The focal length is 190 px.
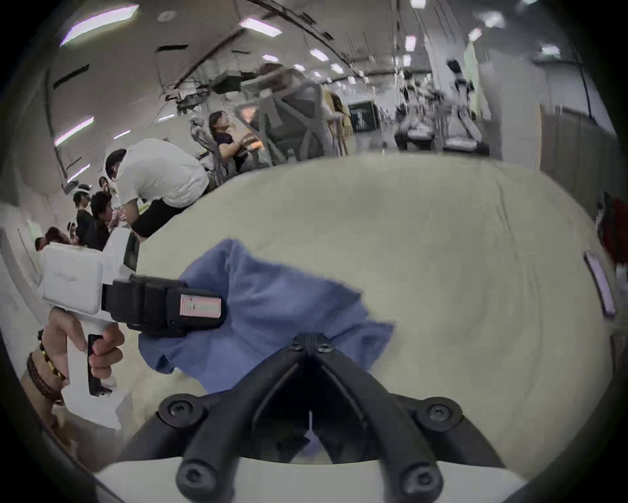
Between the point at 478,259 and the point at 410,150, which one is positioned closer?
the point at 478,259

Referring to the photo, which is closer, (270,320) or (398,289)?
(270,320)

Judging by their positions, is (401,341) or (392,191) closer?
(401,341)

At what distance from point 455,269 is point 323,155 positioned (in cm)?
109.7

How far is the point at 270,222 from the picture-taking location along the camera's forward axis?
0.428m

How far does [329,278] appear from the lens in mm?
248

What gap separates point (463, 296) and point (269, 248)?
12.48 inches

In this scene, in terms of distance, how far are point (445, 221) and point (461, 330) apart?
0.215m

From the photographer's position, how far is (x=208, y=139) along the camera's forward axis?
1.338 m

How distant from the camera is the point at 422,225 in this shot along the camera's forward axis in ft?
0.952

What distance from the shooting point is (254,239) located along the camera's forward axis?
38.1 cm

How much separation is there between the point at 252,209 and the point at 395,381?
545mm

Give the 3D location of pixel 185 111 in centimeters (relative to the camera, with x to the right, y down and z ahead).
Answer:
(-487.0, -533.0, 458.5)

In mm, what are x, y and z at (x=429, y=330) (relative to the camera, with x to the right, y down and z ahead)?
(118, 81, 156)

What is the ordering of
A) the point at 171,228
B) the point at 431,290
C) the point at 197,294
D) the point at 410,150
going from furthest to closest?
the point at 410,150 > the point at 171,228 > the point at 431,290 > the point at 197,294

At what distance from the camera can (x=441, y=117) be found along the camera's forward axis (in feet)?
7.097

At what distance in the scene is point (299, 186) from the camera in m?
0.612

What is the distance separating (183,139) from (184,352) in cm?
785.5

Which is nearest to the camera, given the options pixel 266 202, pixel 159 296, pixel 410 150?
pixel 159 296

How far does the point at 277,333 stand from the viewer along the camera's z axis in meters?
0.143

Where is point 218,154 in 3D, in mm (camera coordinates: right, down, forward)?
(-884, -893, 1421)

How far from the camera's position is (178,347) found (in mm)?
138

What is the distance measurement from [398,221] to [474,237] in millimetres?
144
